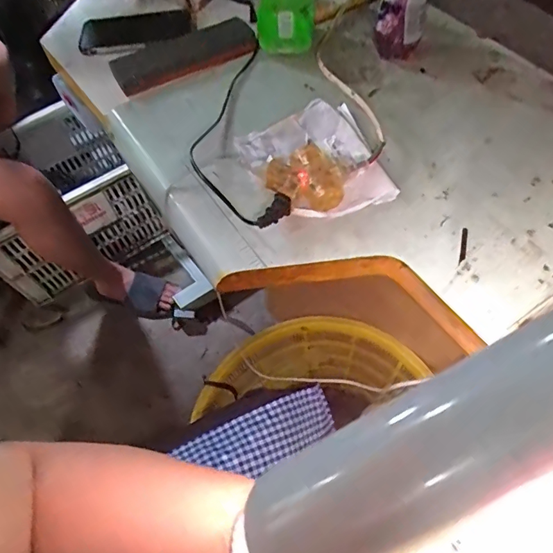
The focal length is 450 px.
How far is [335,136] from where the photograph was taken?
0.53 metres

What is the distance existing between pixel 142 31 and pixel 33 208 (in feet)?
1.86

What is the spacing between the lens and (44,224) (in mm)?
1166

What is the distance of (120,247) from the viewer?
1.42 metres

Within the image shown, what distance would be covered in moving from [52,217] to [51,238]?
0.08 meters

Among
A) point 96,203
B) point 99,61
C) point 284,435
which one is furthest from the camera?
point 96,203

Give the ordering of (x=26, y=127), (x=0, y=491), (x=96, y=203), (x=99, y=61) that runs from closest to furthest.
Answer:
(x=0, y=491)
(x=99, y=61)
(x=96, y=203)
(x=26, y=127)

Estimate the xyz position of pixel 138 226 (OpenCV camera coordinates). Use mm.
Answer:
(-422, -155, 1393)

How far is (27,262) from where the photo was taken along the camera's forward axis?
1.23m

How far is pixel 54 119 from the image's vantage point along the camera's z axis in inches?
53.72

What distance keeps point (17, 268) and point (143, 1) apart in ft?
2.62

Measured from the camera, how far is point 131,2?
2.293ft

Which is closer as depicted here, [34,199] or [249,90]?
[249,90]

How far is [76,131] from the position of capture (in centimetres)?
149.1

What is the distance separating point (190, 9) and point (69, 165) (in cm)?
106.0

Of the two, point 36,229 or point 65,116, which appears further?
point 65,116

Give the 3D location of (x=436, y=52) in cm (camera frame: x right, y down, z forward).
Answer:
(22.9, -32.0, 65.0)

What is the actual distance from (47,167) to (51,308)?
495 mm

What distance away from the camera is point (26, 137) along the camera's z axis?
1386 millimetres

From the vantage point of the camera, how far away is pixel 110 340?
1.53m

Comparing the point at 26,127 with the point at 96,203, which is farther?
the point at 26,127

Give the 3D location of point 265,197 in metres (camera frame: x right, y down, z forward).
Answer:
(-0.013, -0.089, 0.513)

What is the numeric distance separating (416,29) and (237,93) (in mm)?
245
